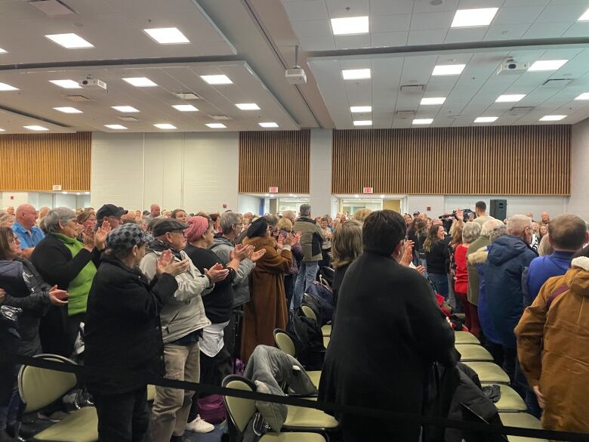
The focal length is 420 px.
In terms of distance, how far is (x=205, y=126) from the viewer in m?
14.8

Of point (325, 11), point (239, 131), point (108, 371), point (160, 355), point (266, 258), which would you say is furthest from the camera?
point (239, 131)

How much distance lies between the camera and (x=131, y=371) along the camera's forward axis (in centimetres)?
226

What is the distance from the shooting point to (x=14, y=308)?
2.93 m

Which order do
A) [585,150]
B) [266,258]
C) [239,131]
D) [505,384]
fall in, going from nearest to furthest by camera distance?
[505,384] → [266,258] → [585,150] → [239,131]

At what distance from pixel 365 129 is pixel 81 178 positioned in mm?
11363

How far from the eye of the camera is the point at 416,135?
1492 centimetres

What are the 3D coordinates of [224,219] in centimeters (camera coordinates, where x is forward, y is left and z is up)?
(439, 73, 2)

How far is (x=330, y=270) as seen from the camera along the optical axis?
6.09m

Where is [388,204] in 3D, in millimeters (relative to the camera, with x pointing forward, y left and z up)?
(16359, -3651, 645)

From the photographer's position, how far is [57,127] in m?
15.5

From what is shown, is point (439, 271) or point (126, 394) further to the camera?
point (439, 271)

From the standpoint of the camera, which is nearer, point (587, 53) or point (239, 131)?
point (587, 53)

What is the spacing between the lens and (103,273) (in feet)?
7.41

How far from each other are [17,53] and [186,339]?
8406mm

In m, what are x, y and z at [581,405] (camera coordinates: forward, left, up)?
(1.88, -1.28, -0.82)

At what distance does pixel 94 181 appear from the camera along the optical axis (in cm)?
1659

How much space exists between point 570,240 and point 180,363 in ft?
8.34

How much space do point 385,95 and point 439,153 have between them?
526 centimetres

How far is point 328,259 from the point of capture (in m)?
8.21

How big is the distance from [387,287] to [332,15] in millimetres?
5799

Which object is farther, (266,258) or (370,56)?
(370,56)

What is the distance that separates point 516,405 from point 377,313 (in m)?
1.62
